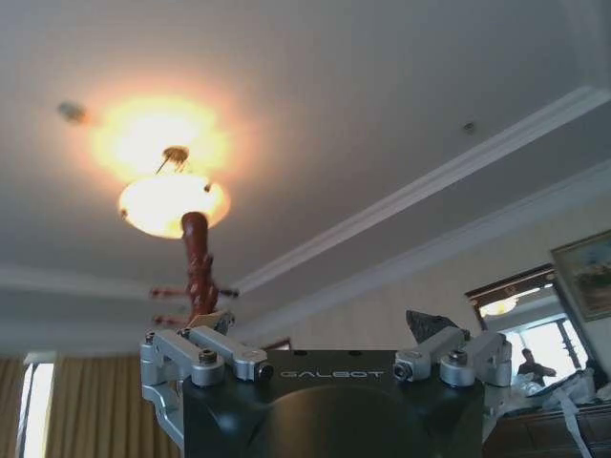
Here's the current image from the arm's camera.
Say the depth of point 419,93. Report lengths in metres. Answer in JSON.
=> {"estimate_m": 2.11}
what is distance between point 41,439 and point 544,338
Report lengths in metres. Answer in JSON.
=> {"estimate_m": 5.00}
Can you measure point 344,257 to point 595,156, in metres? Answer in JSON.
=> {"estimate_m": 2.20}
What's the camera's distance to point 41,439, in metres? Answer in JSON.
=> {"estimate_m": 3.93}
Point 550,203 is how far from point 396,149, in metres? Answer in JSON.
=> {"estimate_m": 1.67}
